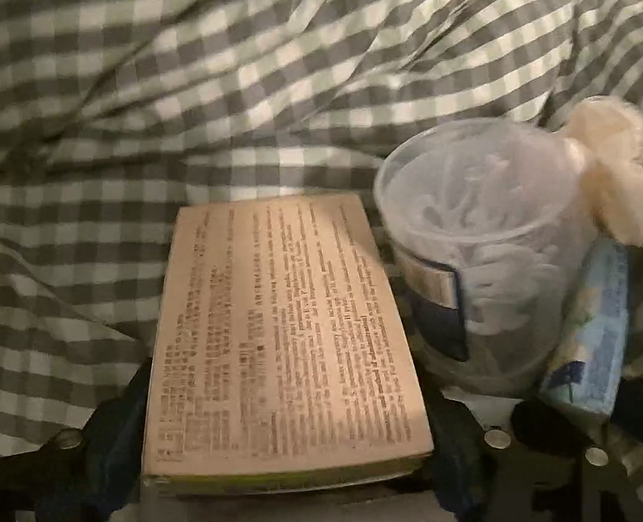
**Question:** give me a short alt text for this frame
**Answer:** A text-covered box and a clear plastic tub sit on checked fabric between dark gripper parts.

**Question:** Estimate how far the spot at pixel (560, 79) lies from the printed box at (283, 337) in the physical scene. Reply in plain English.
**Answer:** Straight line: 19.2 cm.

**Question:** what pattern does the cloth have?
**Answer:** dark and light gingham check

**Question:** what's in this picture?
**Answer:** A tan box covered in small print lies next to a translucent tub with white contents, a blue patterned packet and a pale bundled item, all on rumpled cloth with black gripper parts at the bottom.

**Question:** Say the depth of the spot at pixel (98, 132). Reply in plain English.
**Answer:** That's 12.8 cm.

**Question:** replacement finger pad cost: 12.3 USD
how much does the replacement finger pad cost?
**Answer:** The replacement finger pad costs 12.3 USD.

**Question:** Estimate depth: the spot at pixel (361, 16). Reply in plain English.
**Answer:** It's roughly 12.4 cm from the lens.

